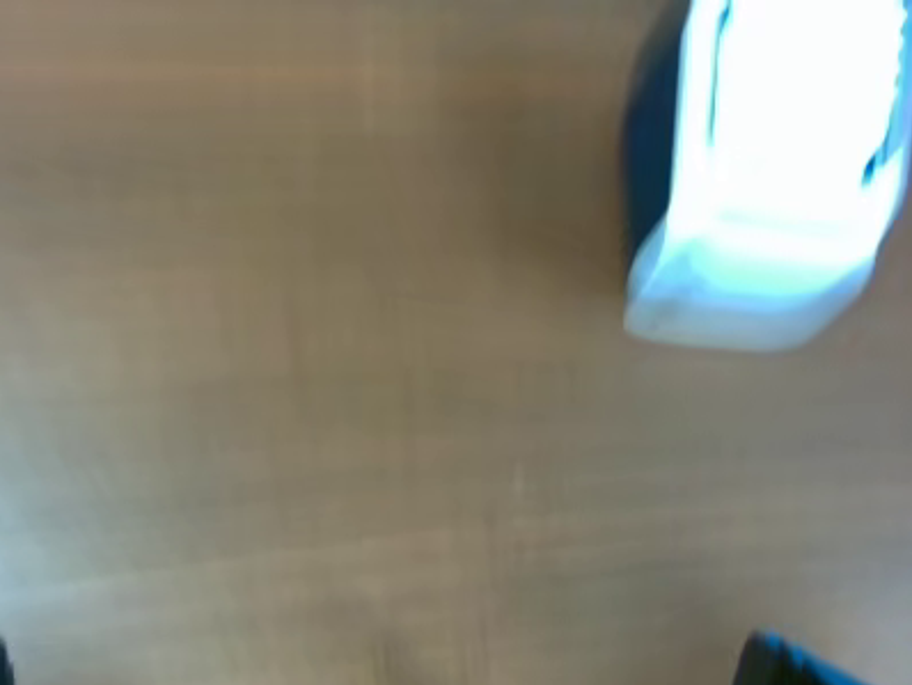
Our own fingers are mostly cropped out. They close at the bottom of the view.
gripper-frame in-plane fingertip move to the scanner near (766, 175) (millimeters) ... 149 to the right, 32 up
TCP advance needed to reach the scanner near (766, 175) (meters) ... 0.213
